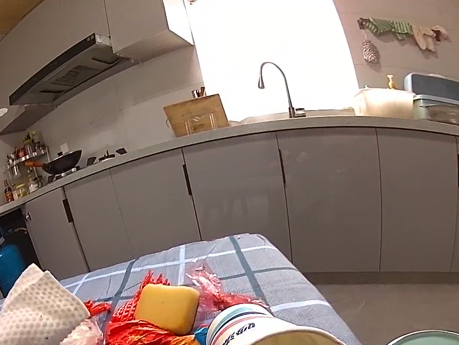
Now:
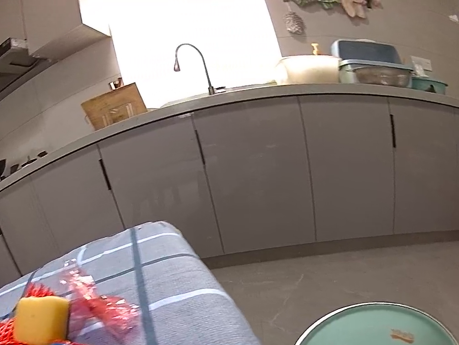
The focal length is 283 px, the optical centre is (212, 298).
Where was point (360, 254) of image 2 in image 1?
[418, 287]
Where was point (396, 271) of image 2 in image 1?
[449, 308]
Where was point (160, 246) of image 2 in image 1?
[266, 257]
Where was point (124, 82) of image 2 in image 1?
[206, 92]
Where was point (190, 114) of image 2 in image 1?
[274, 133]
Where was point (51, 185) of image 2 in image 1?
[130, 182]
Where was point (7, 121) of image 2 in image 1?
[84, 114]
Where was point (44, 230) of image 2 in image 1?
[118, 224]
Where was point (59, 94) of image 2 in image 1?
[140, 95]
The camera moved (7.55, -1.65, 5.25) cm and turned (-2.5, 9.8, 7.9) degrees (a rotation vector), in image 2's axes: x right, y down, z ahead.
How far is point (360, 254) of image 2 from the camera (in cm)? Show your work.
Same point in image 1: (418, 287)
Lens distortion: too large to triangulate
Estimated depth ≈ 118.2 cm
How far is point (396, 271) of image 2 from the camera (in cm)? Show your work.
Same point in image 1: (449, 308)
Lens distortion: too large to triangulate
Estimated depth ≈ 102.5 cm
